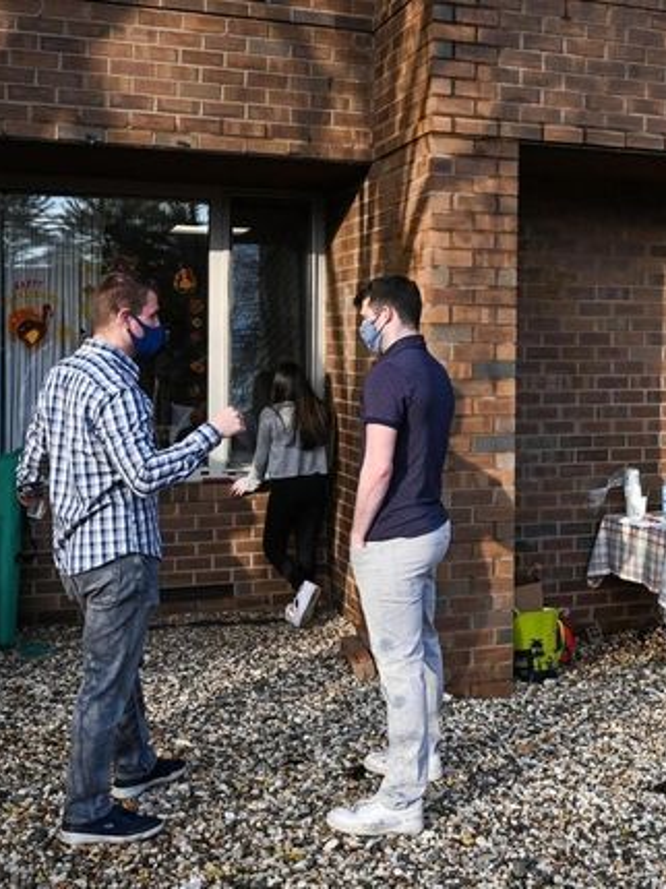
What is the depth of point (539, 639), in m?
7.055
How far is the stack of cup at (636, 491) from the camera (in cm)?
796.5
